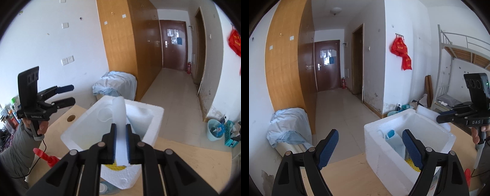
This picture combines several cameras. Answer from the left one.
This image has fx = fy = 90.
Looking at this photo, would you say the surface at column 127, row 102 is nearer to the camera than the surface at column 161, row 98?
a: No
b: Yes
b
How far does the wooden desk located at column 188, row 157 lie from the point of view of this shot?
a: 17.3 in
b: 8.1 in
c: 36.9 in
b
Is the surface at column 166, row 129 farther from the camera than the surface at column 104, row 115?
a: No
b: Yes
b
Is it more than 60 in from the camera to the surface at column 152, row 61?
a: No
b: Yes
b
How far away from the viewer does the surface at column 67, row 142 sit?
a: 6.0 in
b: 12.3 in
a
